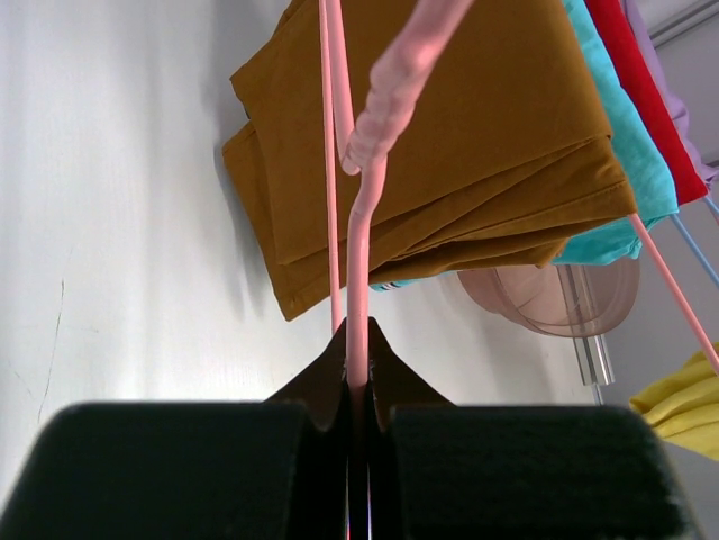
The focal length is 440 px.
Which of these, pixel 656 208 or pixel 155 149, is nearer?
pixel 656 208

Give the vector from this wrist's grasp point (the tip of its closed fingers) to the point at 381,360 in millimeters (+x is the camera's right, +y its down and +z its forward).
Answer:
(6, 3, -45)

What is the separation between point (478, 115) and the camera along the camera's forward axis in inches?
9.66

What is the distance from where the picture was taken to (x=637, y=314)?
82.1 cm

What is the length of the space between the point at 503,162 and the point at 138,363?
29.9 centimetres

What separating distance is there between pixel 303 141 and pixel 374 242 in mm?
117

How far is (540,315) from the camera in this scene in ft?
2.35

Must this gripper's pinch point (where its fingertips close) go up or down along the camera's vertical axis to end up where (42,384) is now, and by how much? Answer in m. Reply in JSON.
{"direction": "down", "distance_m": 0.058}

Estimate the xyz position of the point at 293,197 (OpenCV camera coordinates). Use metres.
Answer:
(-0.057, -0.062, 0.360)

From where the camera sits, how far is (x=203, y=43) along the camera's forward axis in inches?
17.47

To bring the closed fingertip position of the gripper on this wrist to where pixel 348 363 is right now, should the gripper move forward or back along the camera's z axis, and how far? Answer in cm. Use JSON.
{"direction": "back", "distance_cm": 4.7}

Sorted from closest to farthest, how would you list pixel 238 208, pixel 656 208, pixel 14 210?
pixel 656 208 → pixel 14 210 → pixel 238 208

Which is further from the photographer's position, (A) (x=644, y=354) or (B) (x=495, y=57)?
(A) (x=644, y=354)

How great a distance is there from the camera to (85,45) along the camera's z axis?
0.37m

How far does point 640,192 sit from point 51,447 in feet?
1.04

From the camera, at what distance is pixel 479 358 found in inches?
23.75

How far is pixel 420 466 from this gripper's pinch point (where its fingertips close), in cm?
11.8

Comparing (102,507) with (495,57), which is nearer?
(102,507)

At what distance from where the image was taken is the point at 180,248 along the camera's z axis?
1.245 feet

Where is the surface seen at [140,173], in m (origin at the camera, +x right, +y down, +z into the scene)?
(-0.190, -0.085, 0.373)

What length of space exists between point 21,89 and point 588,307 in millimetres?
808

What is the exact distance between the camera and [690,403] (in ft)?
1.49

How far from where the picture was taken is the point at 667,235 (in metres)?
0.78

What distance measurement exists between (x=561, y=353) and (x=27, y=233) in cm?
74.4

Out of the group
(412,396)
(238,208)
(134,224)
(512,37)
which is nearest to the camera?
(412,396)

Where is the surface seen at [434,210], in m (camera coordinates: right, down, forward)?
(0.044, -0.039, 0.271)

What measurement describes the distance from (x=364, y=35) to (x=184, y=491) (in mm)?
331
